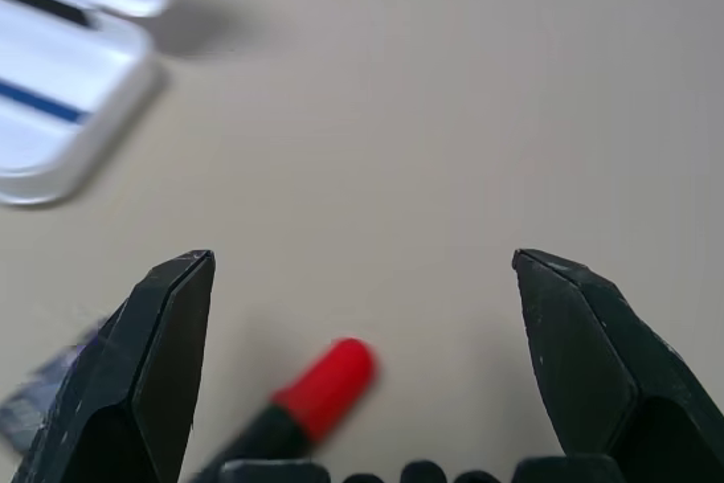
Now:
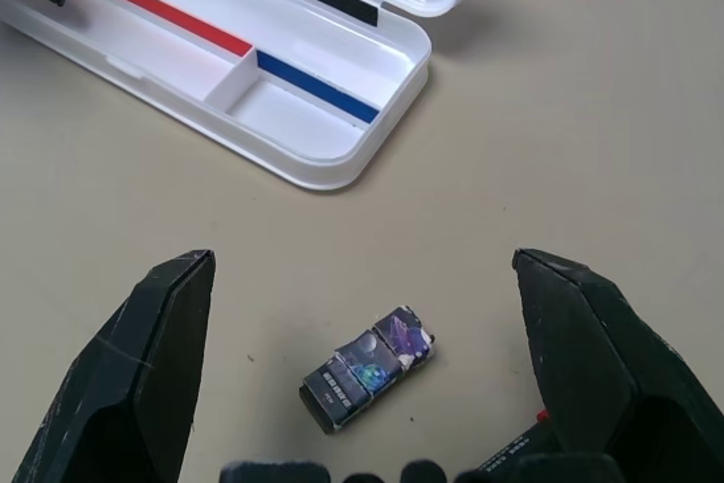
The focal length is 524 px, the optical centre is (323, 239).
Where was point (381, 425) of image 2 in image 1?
hidden
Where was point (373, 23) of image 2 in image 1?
[90, 27]
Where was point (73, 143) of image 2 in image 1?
out of view
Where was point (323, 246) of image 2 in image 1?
[32, 263]
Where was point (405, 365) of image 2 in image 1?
hidden
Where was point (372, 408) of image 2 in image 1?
hidden
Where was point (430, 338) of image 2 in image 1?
hidden
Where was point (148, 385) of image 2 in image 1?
on the gripper
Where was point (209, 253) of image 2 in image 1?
on the gripper
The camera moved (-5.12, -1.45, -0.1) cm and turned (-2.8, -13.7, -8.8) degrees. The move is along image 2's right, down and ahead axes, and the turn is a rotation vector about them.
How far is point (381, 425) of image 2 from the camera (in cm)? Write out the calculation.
In image 1: hidden, so can't triangulate
Depth ≈ 15.7 cm
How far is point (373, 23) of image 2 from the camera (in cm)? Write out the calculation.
In image 1: (90, 27)
Lens distortion: small
Without the rotation = (90, 27) rotated by (2.8, 13.7, 8.8) degrees = (259, -11)
Parallax in x = 259 - 373 = -114 px
Pixels from centre = 259 - 323 = -64 px
Depth = (focal length · move right - pixels from centre · move ahead) / parallax = (524 · (-5.12) - (-64) · (-0.1)) / (-114) = (-2682.88 - 6.4) / (-114) = -2689.28 / (-114) = 23.6 cm
